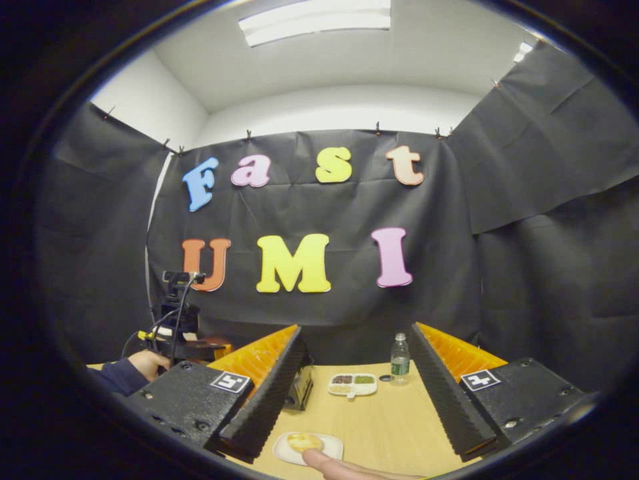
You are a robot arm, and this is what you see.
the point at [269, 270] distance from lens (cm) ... 100.4
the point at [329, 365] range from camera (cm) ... 83.4
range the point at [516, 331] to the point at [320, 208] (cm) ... 111.3
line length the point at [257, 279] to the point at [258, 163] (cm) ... 74.6
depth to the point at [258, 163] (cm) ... 117.0
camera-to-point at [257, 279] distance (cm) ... 99.1
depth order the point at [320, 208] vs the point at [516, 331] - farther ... point at [320, 208]
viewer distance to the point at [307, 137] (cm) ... 121.0
